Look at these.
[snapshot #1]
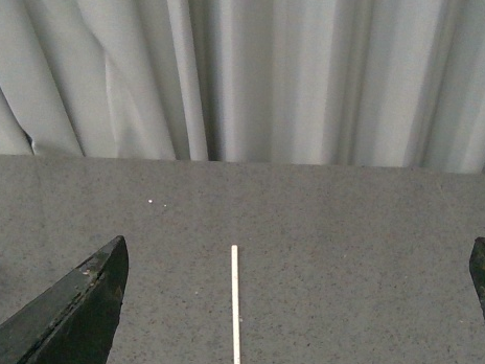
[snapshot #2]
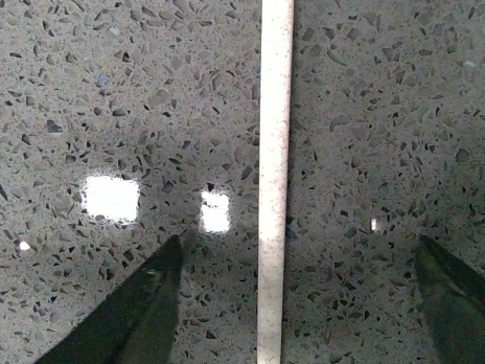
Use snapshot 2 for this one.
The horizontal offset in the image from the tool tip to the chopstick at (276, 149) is 0.3 cm left.
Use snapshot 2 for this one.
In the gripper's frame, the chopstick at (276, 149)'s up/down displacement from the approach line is 2.3 cm up.
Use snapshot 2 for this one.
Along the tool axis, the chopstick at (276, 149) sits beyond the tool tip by 0.7 cm.
